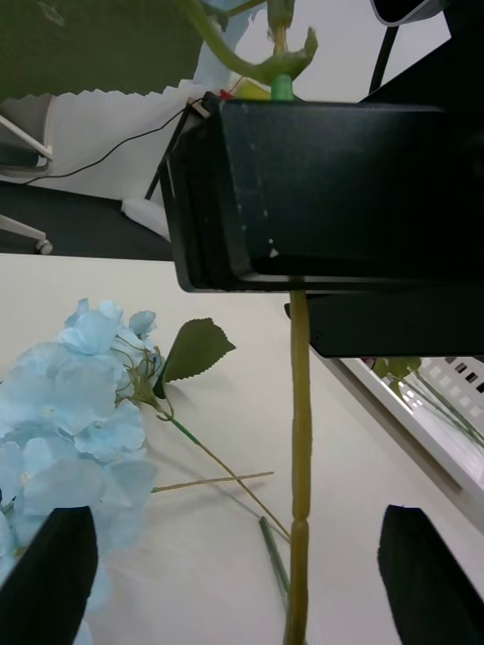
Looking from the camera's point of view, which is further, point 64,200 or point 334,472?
point 64,200

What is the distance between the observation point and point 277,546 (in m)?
0.346

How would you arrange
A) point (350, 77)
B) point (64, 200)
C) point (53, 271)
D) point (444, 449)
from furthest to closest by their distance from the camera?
point (350, 77) → point (64, 200) → point (444, 449) → point (53, 271)

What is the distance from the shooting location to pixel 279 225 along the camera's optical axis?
0.047 metres

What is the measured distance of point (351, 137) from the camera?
5.5 cm

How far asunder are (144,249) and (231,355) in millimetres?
1689

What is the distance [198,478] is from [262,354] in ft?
0.789

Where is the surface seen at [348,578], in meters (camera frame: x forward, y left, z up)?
(0.359, -0.099, -0.235)

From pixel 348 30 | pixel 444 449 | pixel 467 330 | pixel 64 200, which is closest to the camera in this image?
pixel 467 330

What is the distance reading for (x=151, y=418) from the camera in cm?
38.0

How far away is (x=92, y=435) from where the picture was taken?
215mm

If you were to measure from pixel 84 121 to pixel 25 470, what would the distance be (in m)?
1.959

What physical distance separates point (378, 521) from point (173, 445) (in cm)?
24.8

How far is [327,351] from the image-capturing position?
12.1cm

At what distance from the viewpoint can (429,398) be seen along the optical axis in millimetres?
717

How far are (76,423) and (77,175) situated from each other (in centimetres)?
206.0

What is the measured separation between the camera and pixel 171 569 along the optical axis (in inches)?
11.29

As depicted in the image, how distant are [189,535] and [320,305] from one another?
0.882 feet

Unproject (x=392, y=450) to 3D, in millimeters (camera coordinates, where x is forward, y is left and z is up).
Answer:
(553, -215, -181)

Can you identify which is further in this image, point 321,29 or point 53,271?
point 321,29

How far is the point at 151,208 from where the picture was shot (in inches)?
89.11

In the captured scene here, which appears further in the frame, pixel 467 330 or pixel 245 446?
pixel 245 446

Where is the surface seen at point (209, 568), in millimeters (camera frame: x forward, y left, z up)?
(301, 23, -189)
